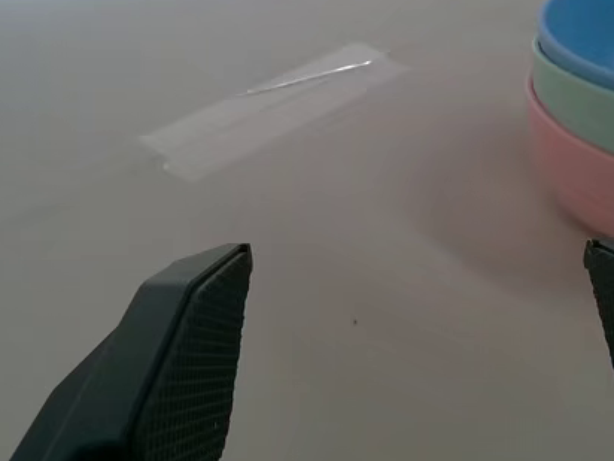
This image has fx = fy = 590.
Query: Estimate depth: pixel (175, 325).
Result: 0.072 meters
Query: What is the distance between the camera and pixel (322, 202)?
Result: 0.275 meters
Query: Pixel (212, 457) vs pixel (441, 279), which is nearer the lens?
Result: pixel (212, 457)
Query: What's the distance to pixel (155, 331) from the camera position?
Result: 0.072 meters
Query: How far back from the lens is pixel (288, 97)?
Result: 0.360 meters
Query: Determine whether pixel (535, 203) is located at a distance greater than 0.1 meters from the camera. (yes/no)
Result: yes
